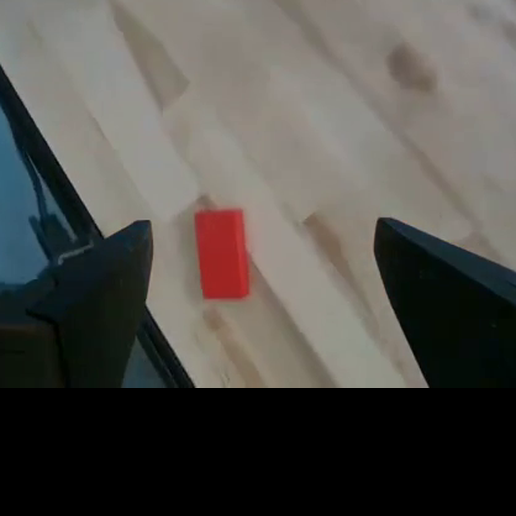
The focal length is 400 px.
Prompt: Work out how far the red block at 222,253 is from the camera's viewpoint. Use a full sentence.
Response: From the look of it, the red block at 222,253 is 276 mm from the camera.

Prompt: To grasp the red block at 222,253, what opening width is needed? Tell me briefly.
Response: The red block at 222,253 is roughly 35 mm across.

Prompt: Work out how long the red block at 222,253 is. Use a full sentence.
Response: The actual length of the red block at 222,253 is close to 62 mm.

